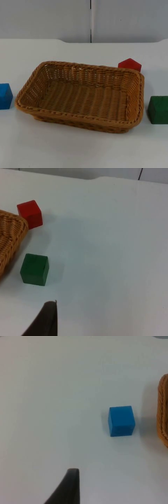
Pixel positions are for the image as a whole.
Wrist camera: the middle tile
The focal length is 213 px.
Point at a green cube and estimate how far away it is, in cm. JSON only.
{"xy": [34, 269], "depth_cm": 43.8}
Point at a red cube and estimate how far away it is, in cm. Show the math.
Location: (30, 214)
Edge pixels: (26, 202), (35, 227)
Span in pixels = √((35 − 26)² + (227 − 202)²) = 27 px
Physical span ≈ 6.7 cm
Depth = focal length × physical span / span in pixels = 213 × 6.7 / 27 = 52.9 cm
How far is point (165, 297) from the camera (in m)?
0.456
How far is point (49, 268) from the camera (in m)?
0.495
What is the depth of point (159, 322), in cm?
42.7
